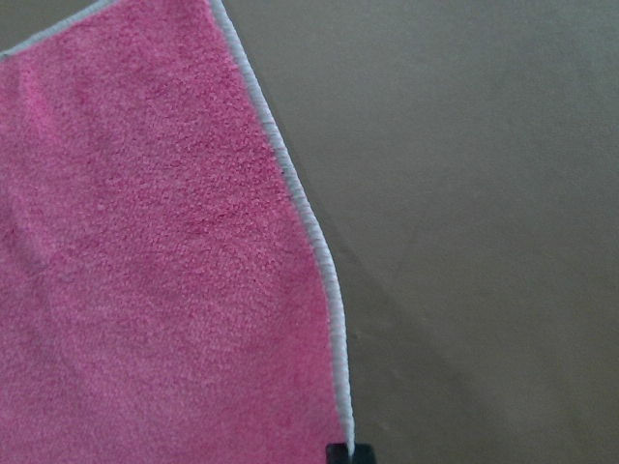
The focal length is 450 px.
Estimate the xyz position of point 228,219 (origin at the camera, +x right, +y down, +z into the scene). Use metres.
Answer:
(-0.037, -0.005, 0.201)

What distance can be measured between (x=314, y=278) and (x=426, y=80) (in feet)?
0.327

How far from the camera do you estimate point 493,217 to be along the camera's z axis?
19.0cm

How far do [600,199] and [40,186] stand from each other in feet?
0.826

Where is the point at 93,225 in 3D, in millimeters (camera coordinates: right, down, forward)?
(-102, -2, 210)

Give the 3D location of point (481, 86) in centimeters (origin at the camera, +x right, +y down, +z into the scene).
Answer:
(7.3, -6.2, 19.3)

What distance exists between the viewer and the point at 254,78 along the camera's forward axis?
8.05 inches

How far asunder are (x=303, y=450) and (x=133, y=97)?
0.178m

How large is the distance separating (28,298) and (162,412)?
0.085m

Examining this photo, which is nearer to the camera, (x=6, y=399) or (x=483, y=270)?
(x=483, y=270)

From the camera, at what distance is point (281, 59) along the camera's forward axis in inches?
8.07

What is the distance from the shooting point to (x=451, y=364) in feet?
0.620

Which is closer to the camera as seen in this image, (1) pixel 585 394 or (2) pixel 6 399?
(1) pixel 585 394

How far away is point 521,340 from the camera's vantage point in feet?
0.609

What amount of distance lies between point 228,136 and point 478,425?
165 mm

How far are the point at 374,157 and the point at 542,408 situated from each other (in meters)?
0.126

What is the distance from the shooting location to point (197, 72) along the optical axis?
20.7cm

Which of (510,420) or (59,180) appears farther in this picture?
(59,180)

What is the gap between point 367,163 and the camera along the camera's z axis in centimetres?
19.8

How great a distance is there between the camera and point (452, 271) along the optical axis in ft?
0.625

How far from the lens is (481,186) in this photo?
0.191 metres
